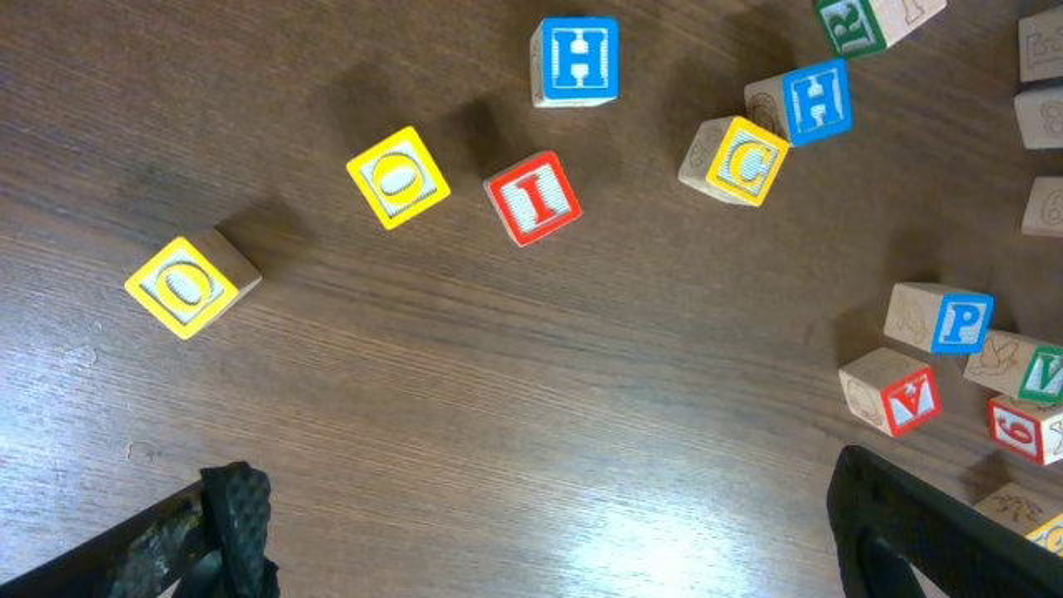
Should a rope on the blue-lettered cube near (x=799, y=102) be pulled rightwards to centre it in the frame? no
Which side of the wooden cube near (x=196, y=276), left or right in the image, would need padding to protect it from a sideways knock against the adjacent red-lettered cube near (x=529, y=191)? right
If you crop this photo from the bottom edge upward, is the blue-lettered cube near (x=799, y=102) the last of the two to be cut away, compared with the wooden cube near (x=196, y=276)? yes
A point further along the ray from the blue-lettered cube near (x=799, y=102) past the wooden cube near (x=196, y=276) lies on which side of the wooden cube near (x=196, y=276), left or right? left
